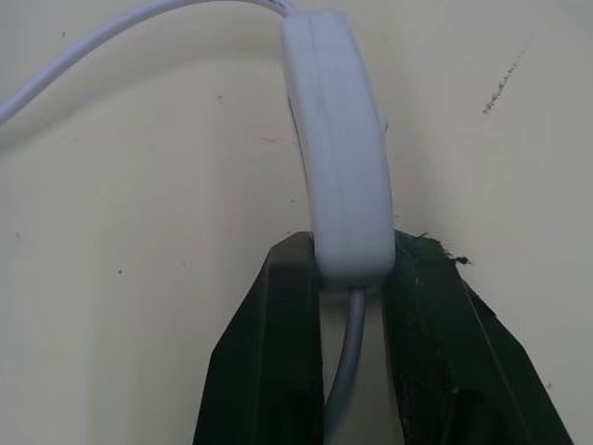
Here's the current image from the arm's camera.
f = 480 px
Prompt: For my depth test, please say which of pixel (455, 127) and pixel (370, 401) is the farther object.
Response: pixel (455, 127)

Prompt: For my depth test, please say which of pixel (157, 73) and pixel (287, 28) is the farther object.
Response: pixel (157, 73)

Prompt: What's the camera's distance to pixel (120, 322) in cm?
Response: Looks like 11.1 cm.

Prompt: What's the distance to pixel (151, 113) from the camera position in cm?
Response: 12.6 cm, roughly.

Prompt: What's the depth of pixel (538, 38) in this frame in cm?
Response: About 11.3 cm from the camera.

Prompt: How far is pixel (157, 73) to pixel (455, 127) in cm?
Response: It comes to 8.0 cm.

Prompt: Can you estimate how far pixel (120, 322) is from pixel (287, 28) in cm?
Response: About 7.5 cm apart.

